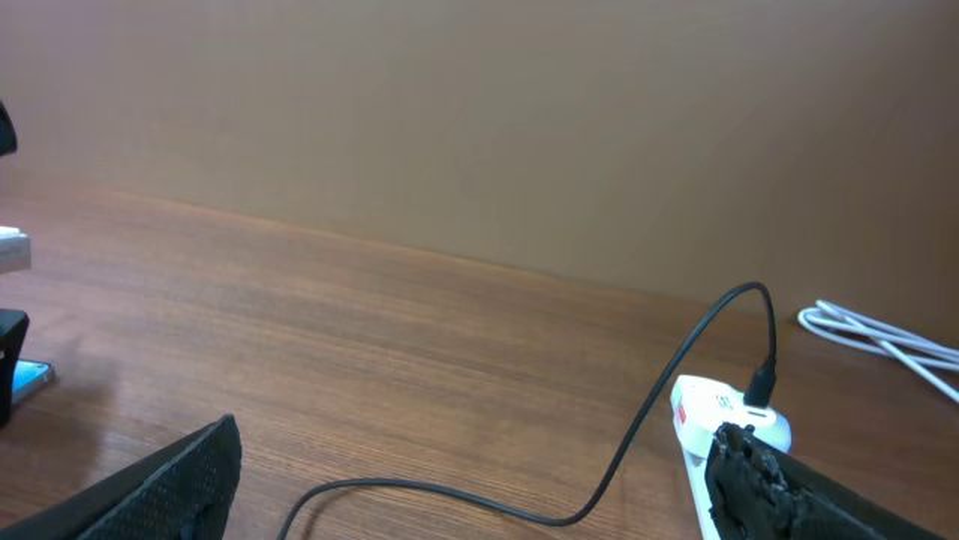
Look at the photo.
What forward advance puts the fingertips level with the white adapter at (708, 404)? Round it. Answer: 8 in
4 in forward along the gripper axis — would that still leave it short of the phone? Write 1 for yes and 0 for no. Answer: 1
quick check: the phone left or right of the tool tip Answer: left
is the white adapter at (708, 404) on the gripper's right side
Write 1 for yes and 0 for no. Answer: 1
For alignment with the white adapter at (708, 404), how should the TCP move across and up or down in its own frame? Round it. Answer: 6 in right / 6 in down
